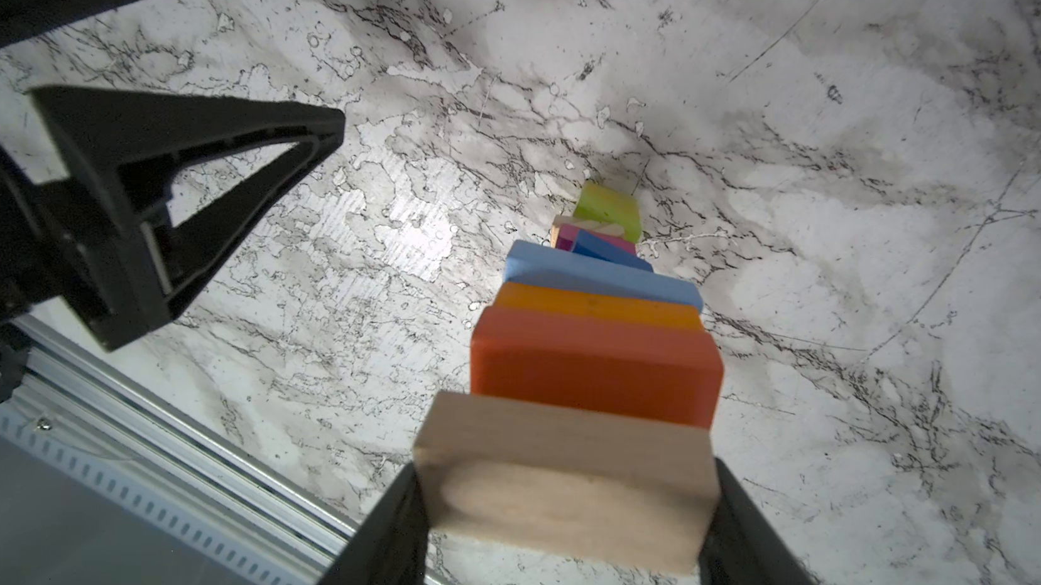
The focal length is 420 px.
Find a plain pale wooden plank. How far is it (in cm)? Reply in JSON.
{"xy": [573, 483], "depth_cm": 8.0}
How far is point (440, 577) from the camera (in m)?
0.35
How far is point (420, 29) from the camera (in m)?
0.20
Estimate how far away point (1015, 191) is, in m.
0.20
